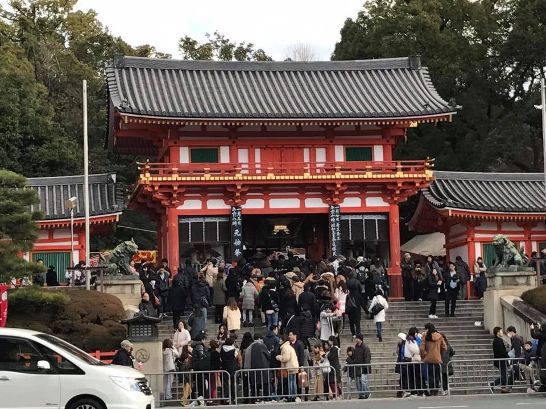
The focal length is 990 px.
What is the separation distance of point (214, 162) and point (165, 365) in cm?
1656

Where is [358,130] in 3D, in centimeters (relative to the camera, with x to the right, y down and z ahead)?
(348, -304, 4047)

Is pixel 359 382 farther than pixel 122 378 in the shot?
Yes

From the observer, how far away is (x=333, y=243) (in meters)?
38.4

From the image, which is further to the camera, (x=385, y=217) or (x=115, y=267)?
(x=385, y=217)

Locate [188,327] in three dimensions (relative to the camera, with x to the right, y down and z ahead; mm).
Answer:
(-2231, 3252, 26078)

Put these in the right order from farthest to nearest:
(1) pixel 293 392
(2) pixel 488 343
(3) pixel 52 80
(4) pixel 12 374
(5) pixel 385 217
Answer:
1. (3) pixel 52 80
2. (5) pixel 385 217
3. (2) pixel 488 343
4. (1) pixel 293 392
5. (4) pixel 12 374

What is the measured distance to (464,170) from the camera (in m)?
53.6

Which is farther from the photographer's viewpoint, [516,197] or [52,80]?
[52,80]

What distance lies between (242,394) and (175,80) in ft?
74.3

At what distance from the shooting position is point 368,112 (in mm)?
38906

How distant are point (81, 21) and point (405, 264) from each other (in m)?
38.4

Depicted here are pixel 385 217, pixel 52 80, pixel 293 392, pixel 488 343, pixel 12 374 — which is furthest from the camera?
pixel 52 80

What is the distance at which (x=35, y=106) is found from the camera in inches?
2005

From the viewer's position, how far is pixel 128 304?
28.5 m

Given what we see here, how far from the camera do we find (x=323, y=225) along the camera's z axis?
135ft

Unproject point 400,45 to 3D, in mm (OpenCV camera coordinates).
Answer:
(7015, -8733, 54250)

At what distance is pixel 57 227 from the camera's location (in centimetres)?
3794

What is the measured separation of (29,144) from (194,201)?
1661cm

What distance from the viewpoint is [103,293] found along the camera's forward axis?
27.8m

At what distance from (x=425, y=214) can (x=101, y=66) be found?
28.1m

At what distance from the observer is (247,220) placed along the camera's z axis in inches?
1628

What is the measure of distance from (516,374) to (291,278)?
7.92 metres
